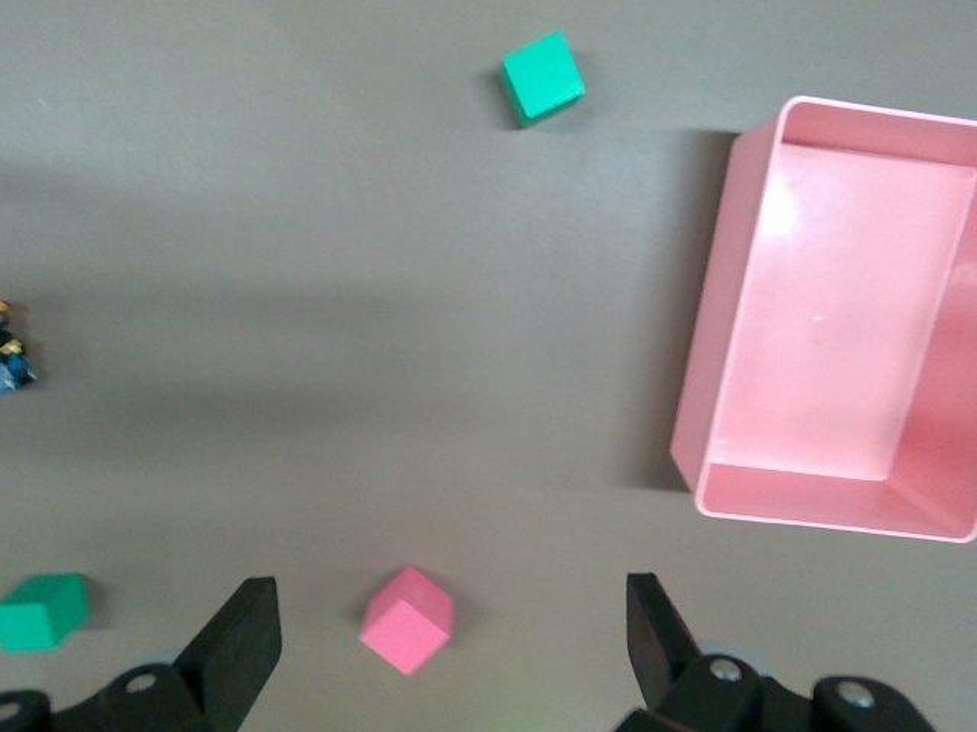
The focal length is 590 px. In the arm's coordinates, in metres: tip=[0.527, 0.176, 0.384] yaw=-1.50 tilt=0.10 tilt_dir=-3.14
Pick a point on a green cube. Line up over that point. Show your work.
Green cube: pixel (541, 77)
Spot straight below the gripper: (478, 341)
Offset right in the image ≈ 0.052 m
Offset up in the image ≈ 0.213 m
Image right, in the arm's axes = (cos(yaw), sin(yaw)) = (cos(-1.50), sin(-1.50)) = (0.071, -0.997)
Image up, in the arm's axes = (-sin(yaw), cos(yaw)) = (0.997, 0.071)
Move = offset right × image right + offset up × image up = 0.052 × (0.071, -0.997) + 0.213 × (0.997, 0.071) = (0.216, -0.037) m
Target = tip + move = (0.527, 0.176) + (0.216, -0.037) = (0.743, 0.139) m
Distance to move = √(0.216² + (-0.037)²) = 0.219 m
Lined up before the move (within 0.02 m)? 0.219 ≥ 0.02, so no
